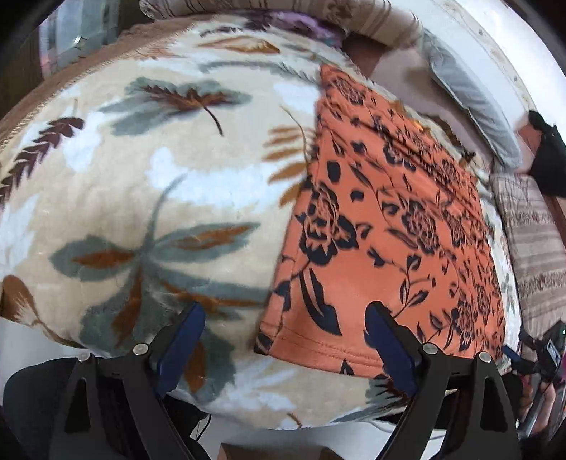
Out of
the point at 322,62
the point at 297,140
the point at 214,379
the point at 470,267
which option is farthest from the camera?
the point at 322,62

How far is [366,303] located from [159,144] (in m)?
0.203

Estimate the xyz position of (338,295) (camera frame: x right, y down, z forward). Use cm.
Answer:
(3.8, 4.5, 14.3)

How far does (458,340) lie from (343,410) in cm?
14.8

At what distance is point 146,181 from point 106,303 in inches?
3.39

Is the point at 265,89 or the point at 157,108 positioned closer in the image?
the point at 157,108

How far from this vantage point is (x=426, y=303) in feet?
0.556

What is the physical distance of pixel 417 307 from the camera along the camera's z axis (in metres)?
0.164

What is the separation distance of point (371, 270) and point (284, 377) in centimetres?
10.3

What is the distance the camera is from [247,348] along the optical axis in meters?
0.114

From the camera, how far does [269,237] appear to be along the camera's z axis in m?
0.144

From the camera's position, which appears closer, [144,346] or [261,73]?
[144,346]

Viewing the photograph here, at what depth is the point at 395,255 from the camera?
0.182 metres

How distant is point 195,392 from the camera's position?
0.098m

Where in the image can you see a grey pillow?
[470,100]

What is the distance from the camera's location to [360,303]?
146 millimetres

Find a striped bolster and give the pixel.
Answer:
(535, 255)

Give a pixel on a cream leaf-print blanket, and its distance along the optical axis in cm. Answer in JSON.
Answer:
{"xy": [148, 197], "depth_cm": 12.7}

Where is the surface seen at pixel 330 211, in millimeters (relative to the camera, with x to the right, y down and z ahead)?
(38, -15, 174)

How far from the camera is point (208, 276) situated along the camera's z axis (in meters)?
0.121

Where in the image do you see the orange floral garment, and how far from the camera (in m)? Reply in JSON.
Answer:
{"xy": [384, 226], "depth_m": 0.193}
